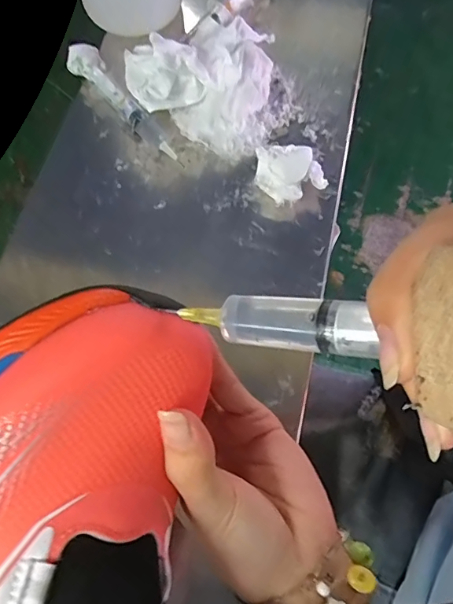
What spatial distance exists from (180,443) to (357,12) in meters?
0.44

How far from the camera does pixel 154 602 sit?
168mm

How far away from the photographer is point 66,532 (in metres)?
0.16

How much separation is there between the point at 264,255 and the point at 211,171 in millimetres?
83

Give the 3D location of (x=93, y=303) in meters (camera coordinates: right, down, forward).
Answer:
(-0.049, 0.001, 0.172)

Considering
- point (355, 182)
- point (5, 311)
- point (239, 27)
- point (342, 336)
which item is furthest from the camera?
point (355, 182)

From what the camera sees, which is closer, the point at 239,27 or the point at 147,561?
the point at 147,561

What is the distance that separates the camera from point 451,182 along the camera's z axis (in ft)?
4.31

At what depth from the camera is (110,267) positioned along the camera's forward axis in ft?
1.10

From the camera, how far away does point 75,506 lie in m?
0.16

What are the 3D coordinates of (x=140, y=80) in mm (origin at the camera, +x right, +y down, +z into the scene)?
(-69, -179, 373)

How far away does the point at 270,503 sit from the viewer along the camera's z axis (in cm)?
21.5

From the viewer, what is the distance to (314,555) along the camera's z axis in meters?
0.21

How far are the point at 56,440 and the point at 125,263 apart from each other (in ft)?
0.65

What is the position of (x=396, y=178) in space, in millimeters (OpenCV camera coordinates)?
(468, -339, 1273)

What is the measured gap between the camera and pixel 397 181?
1.26 m

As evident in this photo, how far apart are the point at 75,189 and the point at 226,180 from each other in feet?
0.40

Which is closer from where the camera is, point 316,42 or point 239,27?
point 239,27

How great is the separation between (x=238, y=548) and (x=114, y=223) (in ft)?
0.80

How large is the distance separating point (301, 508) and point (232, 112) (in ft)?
0.95

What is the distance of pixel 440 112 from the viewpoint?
52.18 inches

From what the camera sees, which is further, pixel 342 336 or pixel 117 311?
pixel 117 311

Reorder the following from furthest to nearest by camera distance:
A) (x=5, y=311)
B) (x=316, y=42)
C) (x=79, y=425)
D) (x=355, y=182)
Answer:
(x=355, y=182) → (x=316, y=42) → (x=5, y=311) → (x=79, y=425)
